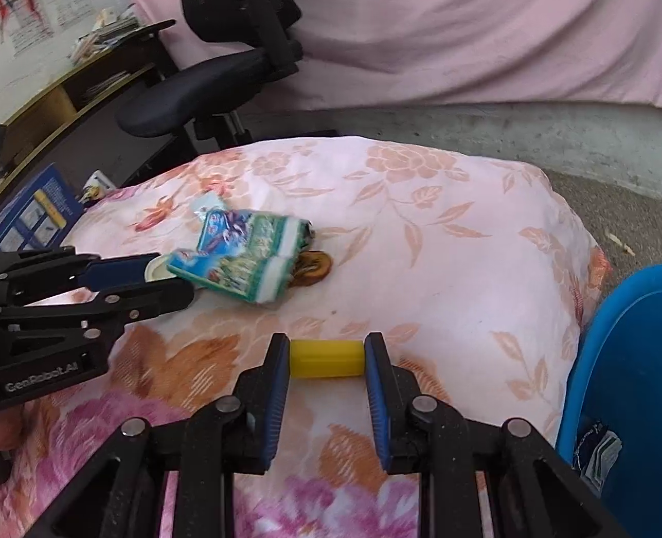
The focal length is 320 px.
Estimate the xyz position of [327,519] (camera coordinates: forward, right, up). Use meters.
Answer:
(0.078, 0.000, -0.081)

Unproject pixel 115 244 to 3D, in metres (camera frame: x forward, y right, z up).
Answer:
(0.212, -0.173, 0.020)

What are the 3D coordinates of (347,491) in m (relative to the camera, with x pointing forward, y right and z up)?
(0.085, 0.006, -0.073)

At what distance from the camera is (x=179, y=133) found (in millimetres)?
1305

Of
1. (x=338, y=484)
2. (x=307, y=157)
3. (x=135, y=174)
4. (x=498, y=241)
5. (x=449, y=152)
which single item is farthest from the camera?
(x=135, y=174)

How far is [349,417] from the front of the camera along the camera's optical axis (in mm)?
106

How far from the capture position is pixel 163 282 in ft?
0.478

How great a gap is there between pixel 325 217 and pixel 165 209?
146mm

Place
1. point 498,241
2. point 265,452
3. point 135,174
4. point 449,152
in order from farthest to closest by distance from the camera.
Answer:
point 135,174, point 449,152, point 498,241, point 265,452

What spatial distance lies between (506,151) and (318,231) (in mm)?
965

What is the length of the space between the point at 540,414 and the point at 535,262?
0.077 meters

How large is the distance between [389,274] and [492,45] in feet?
2.645

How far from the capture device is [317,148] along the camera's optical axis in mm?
242

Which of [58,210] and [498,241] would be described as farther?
[58,210]

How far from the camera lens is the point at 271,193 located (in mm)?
220

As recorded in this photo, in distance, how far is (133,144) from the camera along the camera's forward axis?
3.706 feet

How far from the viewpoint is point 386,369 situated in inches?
3.67

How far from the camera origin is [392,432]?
70 mm

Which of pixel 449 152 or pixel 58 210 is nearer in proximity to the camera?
pixel 449 152

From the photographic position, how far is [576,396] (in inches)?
4.46

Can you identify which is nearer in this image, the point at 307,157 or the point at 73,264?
the point at 73,264

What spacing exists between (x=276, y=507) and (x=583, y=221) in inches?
38.90

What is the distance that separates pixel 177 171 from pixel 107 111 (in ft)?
3.831
